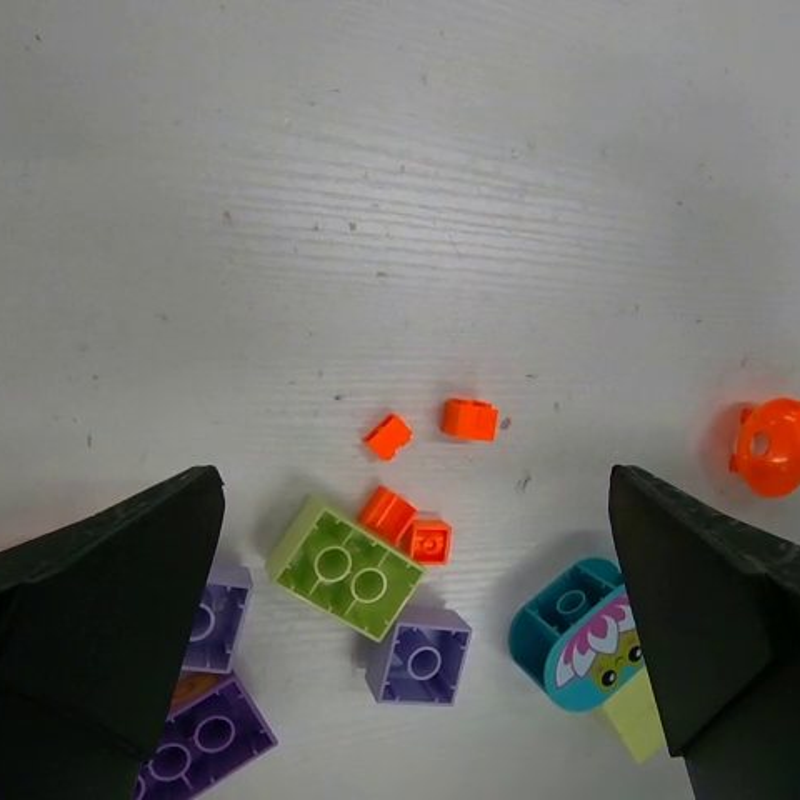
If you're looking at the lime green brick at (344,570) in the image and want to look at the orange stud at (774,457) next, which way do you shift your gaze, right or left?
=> Right.
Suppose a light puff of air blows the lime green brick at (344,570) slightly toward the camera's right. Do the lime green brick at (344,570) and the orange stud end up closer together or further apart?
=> Closer together.
